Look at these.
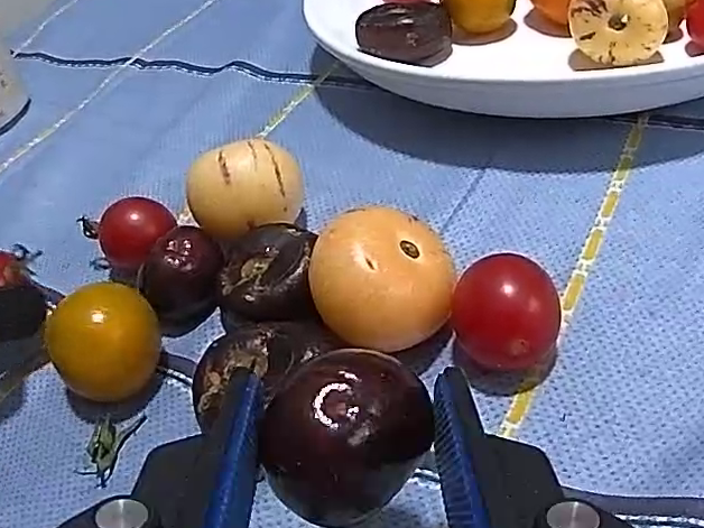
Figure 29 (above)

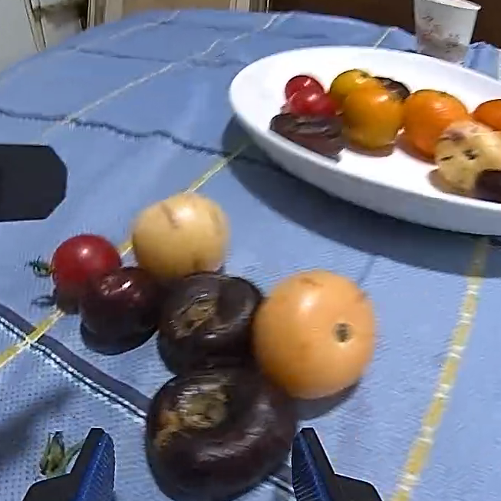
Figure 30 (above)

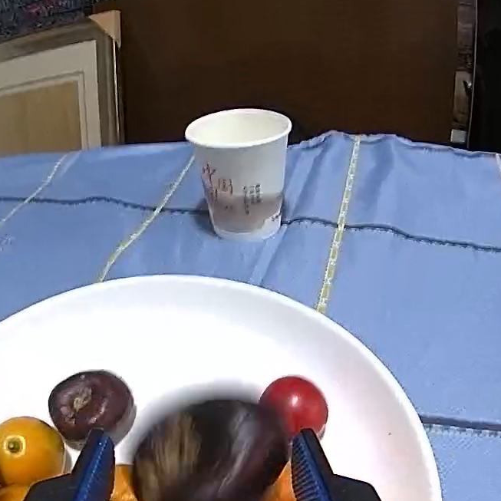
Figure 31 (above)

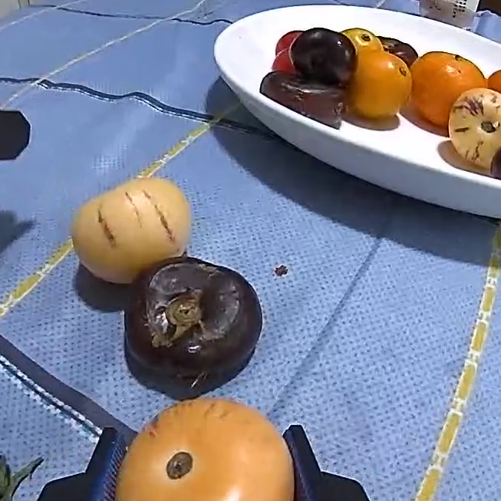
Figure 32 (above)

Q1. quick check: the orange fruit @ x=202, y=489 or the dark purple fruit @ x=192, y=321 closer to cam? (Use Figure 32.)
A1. the orange fruit

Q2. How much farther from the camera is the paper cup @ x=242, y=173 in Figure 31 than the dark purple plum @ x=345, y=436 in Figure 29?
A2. 19.6 cm

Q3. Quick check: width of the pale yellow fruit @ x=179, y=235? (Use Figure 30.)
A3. 4.0 cm

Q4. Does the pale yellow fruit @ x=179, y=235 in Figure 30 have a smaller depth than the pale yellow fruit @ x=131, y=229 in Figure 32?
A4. no

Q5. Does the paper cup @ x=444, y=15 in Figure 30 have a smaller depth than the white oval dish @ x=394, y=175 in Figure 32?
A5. no

